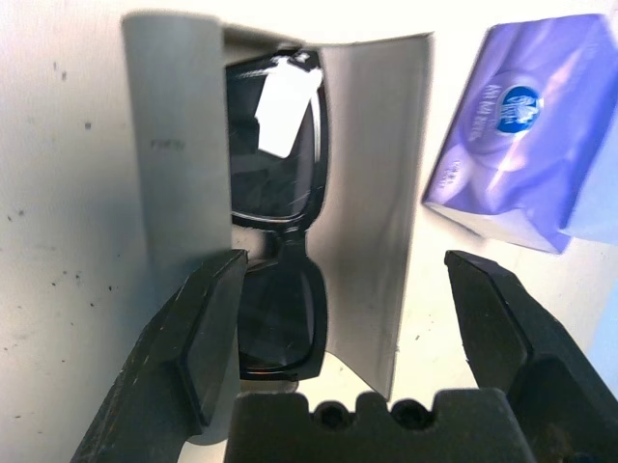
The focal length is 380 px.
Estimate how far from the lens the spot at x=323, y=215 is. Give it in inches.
7.1 in
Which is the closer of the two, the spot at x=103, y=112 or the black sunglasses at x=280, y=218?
The spot at x=103, y=112
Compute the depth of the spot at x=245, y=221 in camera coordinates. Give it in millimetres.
137 mm
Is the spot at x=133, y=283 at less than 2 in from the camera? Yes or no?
No
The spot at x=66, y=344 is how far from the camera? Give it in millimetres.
123 mm
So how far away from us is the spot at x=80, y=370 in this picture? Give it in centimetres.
12.9 cm
